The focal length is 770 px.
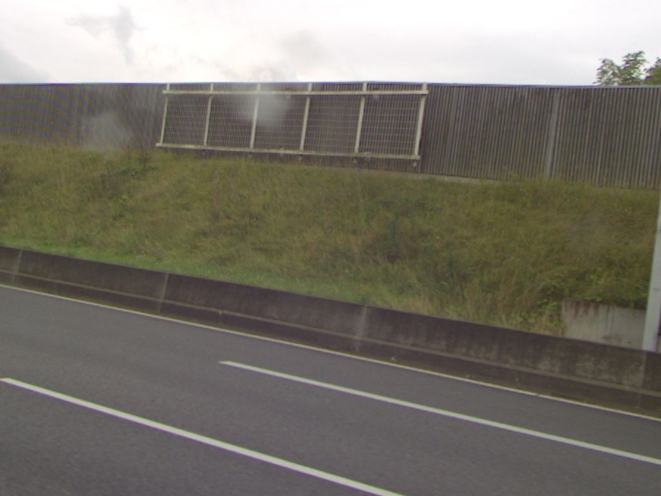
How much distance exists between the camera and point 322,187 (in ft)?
76.1

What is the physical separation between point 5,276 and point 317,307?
30.7ft

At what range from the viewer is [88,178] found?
27.0 m

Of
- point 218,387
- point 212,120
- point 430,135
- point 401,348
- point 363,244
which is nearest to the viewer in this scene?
point 218,387

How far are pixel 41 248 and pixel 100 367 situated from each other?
13.8 meters

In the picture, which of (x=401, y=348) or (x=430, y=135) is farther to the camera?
(x=430, y=135)

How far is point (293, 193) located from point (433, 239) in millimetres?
6354

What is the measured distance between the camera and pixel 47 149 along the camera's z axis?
99.5 ft

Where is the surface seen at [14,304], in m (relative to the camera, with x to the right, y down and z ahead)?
(-6.12, 1.06, 14.68)

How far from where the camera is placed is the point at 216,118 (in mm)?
27934

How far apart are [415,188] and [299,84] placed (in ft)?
21.3

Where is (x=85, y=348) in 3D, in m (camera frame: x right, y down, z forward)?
(-3.27, 1.29, 10.18)

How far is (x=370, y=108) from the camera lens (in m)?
24.9

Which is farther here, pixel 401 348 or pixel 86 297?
pixel 86 297

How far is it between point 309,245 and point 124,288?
4.94 meters

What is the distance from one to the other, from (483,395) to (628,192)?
33.7 ft

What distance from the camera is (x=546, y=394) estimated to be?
12.7 m

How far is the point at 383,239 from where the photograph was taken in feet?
64.3

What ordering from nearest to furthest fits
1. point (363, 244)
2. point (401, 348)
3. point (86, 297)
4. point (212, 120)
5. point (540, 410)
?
point (540, 410) < point (401, 348) < point (86, 297) < point (363, 244) < point (212, 120)

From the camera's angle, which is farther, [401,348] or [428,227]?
[428,227]

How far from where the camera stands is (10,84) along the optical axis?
3345 centimetres

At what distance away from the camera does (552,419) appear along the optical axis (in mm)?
10108

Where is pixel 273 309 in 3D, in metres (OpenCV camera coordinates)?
(-1.20, 1.23, 15.93)
